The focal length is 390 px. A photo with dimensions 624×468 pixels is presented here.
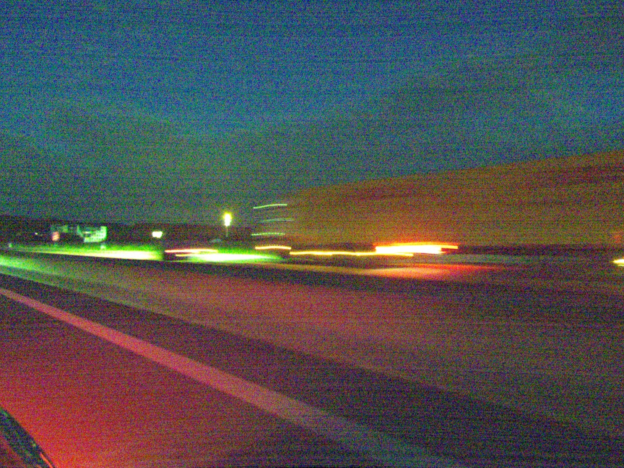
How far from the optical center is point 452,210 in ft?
50.3

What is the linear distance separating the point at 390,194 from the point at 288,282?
10257mm

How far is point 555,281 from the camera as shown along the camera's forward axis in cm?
1254

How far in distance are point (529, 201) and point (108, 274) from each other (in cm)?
1330

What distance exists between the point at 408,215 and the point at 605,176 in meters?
6.95

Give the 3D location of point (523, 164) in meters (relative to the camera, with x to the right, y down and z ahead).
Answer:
(7.45, -2.39, 13.56)

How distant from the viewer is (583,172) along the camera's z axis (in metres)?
12.4

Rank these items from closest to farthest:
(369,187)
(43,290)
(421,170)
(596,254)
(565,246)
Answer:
(43,290) → (596,254) → (565,246) → (421,170) → (369,187)

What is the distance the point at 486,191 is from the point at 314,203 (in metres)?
8.76

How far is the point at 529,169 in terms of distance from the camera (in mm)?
13437

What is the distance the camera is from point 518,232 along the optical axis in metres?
13.7

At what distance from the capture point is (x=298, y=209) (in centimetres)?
2121

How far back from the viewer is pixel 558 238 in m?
12.9

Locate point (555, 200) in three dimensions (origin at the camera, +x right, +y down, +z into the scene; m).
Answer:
(8.19, -1.09, 12.92)

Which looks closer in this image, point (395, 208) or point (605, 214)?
point (605, 214)

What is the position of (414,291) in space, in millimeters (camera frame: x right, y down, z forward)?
(1679, 904, 6303)

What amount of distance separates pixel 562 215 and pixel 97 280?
46.6ft

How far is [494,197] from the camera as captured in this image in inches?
561

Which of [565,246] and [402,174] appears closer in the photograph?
[565,246]

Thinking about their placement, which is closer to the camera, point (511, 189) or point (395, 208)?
point (511, 189)

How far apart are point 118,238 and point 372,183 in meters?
74.0

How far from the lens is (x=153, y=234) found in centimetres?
7389

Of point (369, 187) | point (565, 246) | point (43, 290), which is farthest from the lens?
point (369, 187)
